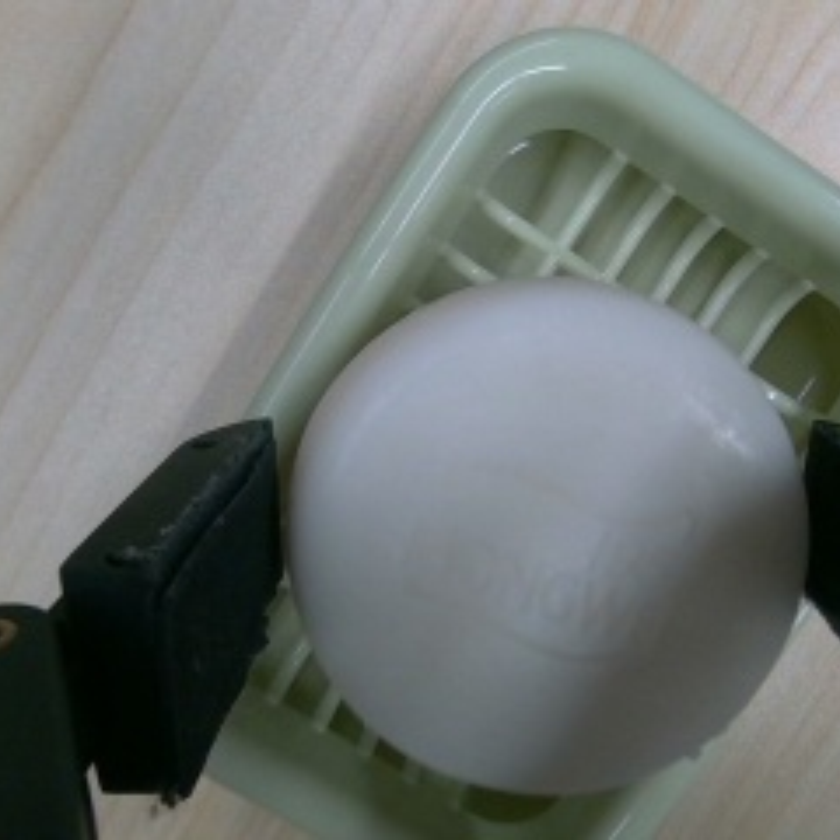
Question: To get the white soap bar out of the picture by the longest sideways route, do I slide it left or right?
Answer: Left.

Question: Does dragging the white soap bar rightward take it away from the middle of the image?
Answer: Yes.

